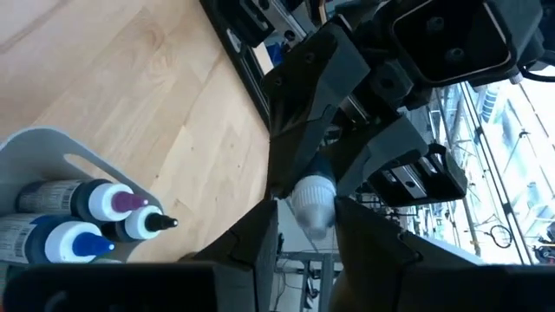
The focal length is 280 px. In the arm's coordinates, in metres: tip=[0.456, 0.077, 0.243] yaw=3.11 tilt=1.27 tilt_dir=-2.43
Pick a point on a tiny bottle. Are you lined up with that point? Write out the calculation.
Tiny bottle: pixel (147, 221)
Going straight down, the gripper lands at: (37, 223)
Error right in the picture ≈ 0.062 m
Error up in the picture ≈ 0.007 m
Picture right, in the arm's axes = (cos(yaw), sin(yaw)) = (cos(3.11), sin(3.11)) = (-1.000, 0.032)
Picture up, in the arm's axes = (-sin(yaw), cos(yaw)) = (-0.032, -1.000)
Move = error right × picture right + error up × picture up = 0.062 × (-1.000, 0.032) + 0.007 × (-0.032, -1.000) = (-0.062, -0.005) m
Goal = tip + move = (0.456, 0.077) + (-0.062, -0.005) = (0.394, 0.072) m
Distance to move = √((-0.062)² + (-0.005)²) = 0.062 m
Lined up (within 0.02 m)? 0.062 ≥ 0.02, so no
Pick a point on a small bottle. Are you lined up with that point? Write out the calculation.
Small bottle: pixel (99, 200)
Going straight down, the gripper lands at: (37, 223)
Error right in the picture ≈ 0.021 m
Error up in the picture ≈ 0.017 m
Picture right, in the arm's axes = (cos(yaw), sin(yaw)) = (cos(3.11), sin(3.11)) = (-1.000, 0.032)
Picture up, in the arm's axes = (-sin(yaw), cos(yaw)) = (-0.032, -1.000)
Move = error right × picture right + error up × picture up = 0.021 × (-1.000, 0.032) + 0.017 × (-0.032, -1.000) = (-0.022, -0.016) m
Goal = tip + move = (0.456, 0.077) + (-0.022, -0.016) = (0.434, 0.061) m
Distance to move = √((-0.022)² + (-0.016)²) = 0.027 m
Lined up (within 0.02 m)? 0.027 ≥ 0.02, so no
